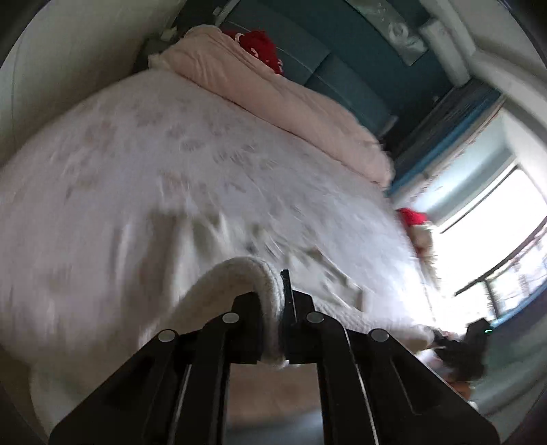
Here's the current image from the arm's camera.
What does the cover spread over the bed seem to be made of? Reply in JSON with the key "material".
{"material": "fabric"}
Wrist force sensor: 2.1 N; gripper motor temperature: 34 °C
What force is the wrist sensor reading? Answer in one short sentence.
The wrist force sensor reads 2.1 N.
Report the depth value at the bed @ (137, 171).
36 cm
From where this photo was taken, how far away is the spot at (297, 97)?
99 cm
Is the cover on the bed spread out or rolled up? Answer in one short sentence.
The cover is spread out over the bed.
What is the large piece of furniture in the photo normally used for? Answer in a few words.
Sleeping or resting on
